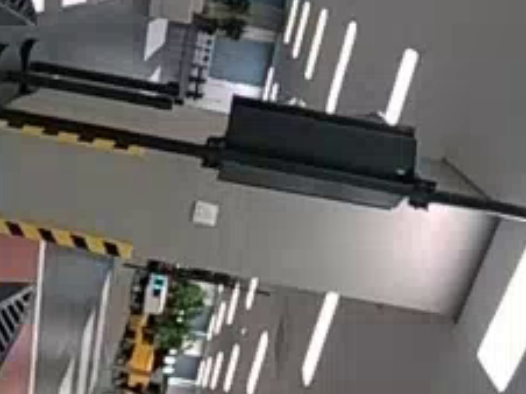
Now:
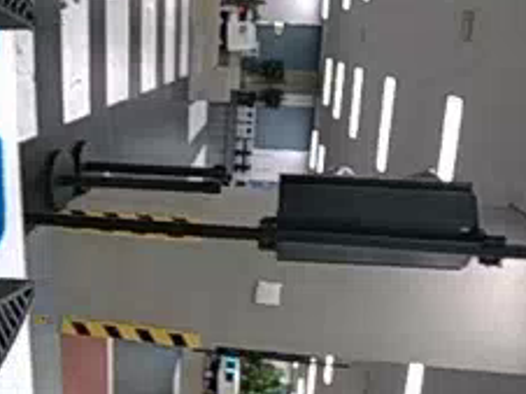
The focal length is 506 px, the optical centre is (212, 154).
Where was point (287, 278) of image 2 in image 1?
[225, 201]
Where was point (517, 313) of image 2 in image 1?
[432, 257]
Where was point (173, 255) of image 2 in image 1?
[115, 166]
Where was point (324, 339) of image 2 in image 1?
[252, 262]
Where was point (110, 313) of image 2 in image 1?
[47, 218]
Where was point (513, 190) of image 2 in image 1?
[449, 145]
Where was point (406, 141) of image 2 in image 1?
[358, 87]
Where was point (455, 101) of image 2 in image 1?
[411, 54]
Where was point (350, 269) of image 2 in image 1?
[286, 199]
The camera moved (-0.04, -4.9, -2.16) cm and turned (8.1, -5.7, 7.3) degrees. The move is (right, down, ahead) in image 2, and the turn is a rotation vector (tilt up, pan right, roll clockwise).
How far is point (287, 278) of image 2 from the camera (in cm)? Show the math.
In image 1: (225, 201)
Lens distortion: small
Without the rotation = (225, 201) rotated by (-8.1, 5.7, -7.3) degrees = (287, 270)
Disparity in y = 270 − 278 = -8 px, too small to triangulate
Estimated depth ≈ 265.0 cm
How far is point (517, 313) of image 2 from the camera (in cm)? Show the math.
In image 1: (432, 257)
Lens distortion: small
Without the rotation = (432, 257) rotated by (-8.1, 5.7, -7.3) degrees = (522, 306)
Disparity in y = 306 − 313 = -7 px, too small to triangulate
Estimated depth ≈ 253.6 cm
